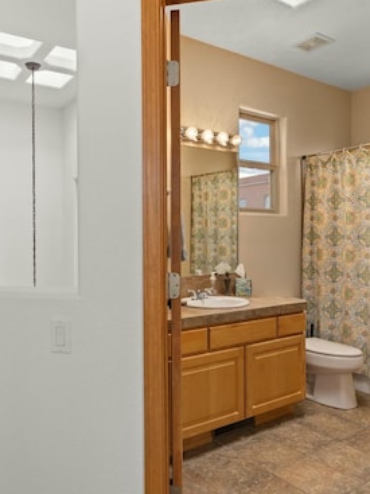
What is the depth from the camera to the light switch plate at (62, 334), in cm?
141.3
